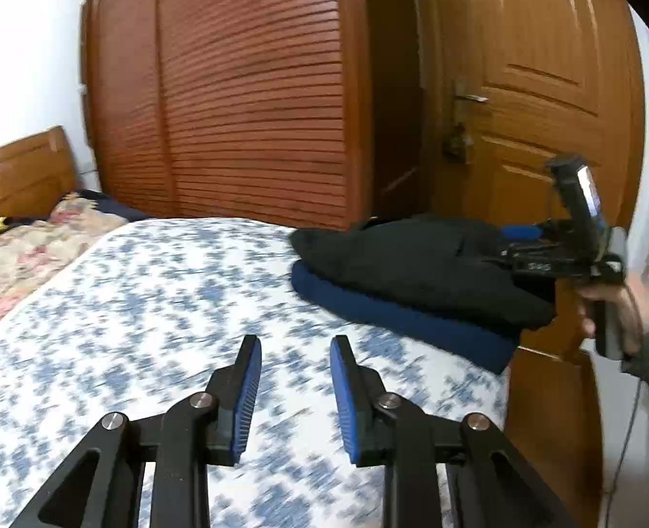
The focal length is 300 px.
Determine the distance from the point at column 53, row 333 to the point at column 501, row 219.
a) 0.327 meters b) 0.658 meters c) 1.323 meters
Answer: c)
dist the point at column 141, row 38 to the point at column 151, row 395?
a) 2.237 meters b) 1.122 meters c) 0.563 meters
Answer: b)
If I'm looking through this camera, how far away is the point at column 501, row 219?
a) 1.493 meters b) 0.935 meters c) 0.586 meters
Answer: b)
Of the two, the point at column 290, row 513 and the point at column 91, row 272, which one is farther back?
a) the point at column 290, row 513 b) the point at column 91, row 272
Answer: b)
